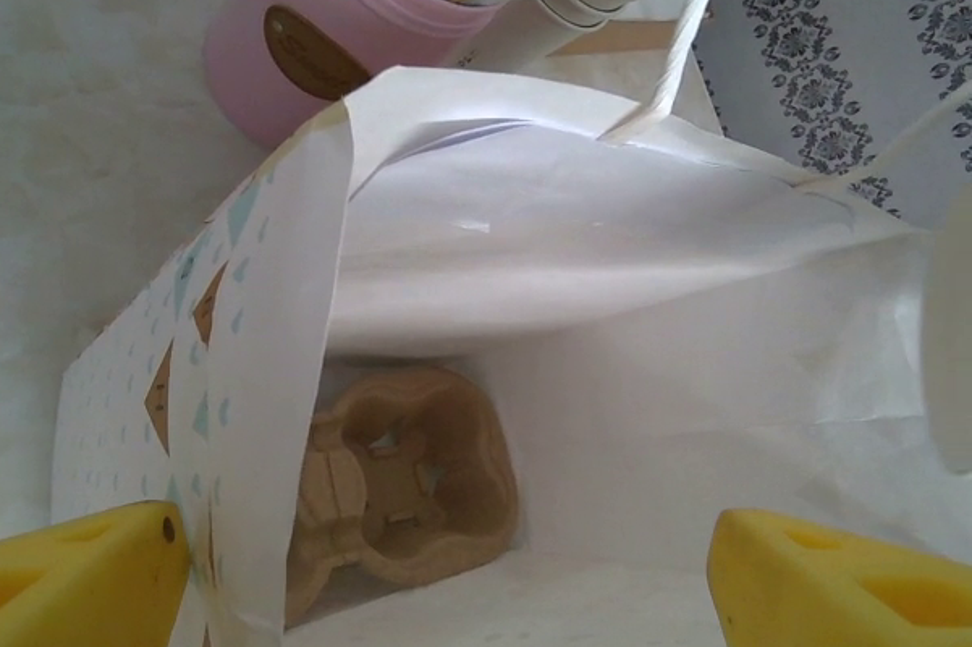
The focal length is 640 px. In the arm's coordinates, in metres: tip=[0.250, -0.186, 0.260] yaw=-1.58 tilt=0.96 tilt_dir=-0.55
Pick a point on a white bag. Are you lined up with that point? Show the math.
White bag: at (707, 311)
Spot straight below the gripper: (119, 519)
Gap right in the picture ≈ 0.173 m
Gap up in the picture ≈ 0.085 m
Picture right, in the arm's axes = (cos(yaw), sin(yaw)) = (cos(-1.58), sin(-1.58)) = (-0.009, -1.000)
Picture up, in the arm's axes = (-sin(yaw), cos(yaw)) = (1.000, -0.009)
Move = gap right * picture right + gap up * picture up = 0.173 * (-0.009, -1.000) + 0.085 * (1.000, -0.009) = (0.083, -0.174) m
Target = tip + move = (0.250, -0.186) + (0.083, -0.174) = (0.333, -0.360) m
Length of the move = sqrt(0.083^2 + (-0.174)^2) = 0.193 m
Lined up (within 0.02 m)? 0.193 >= 0.02, so no
